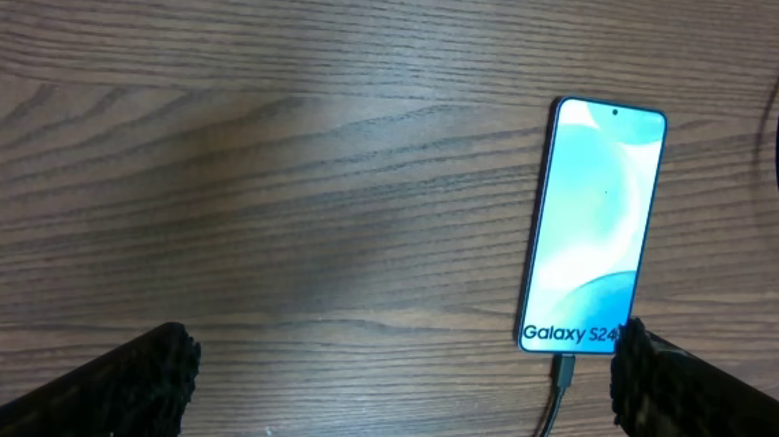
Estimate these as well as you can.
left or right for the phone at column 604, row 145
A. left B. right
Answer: B
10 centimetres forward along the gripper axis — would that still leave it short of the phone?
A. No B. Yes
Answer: B
